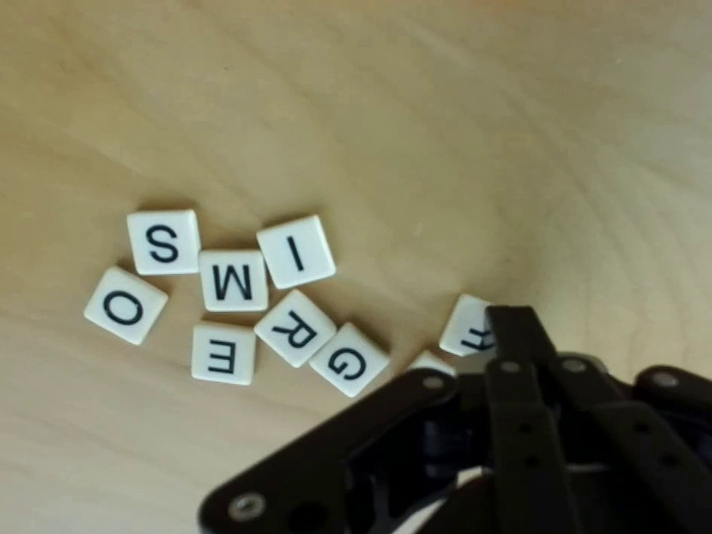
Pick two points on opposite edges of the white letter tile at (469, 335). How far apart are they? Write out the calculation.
Actual span: about 1.9 cm
Edges: (461, 356), (484, 300)
Apparent span = sqrt((484 - 461)^2 + (356 - 300)^2) = 61 px
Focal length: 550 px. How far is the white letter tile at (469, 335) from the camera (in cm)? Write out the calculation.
Depth = focal length * actual span / apparent span = 550 * 1.9 / 61 = 17.1 cm
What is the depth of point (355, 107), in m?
0.15
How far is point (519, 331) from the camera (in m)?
0.15
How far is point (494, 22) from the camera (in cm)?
14.8
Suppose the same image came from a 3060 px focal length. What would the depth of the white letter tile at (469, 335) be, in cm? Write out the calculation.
Depth = focal length * actual span / apparent span = 3060 * 1.9 / 61 = 95.3 cm
